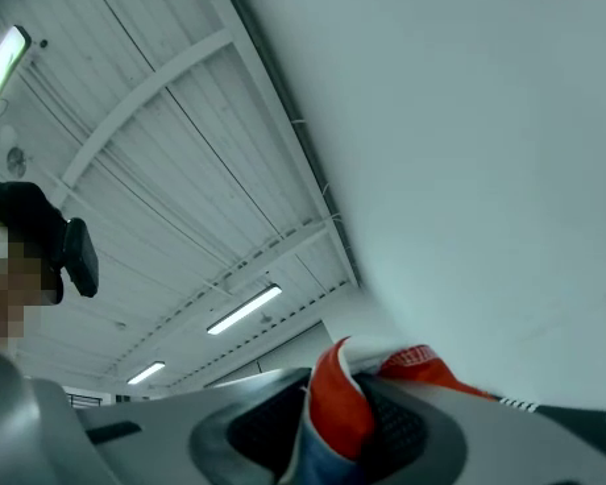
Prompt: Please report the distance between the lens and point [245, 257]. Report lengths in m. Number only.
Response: 2.259

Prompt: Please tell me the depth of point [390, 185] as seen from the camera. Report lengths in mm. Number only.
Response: 840

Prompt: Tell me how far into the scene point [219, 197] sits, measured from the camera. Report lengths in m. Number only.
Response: 1.717

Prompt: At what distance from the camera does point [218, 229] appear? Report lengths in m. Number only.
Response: 1.914

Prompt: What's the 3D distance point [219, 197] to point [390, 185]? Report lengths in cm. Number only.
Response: 143.4

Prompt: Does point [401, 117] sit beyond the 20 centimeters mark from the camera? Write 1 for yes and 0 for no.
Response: 1

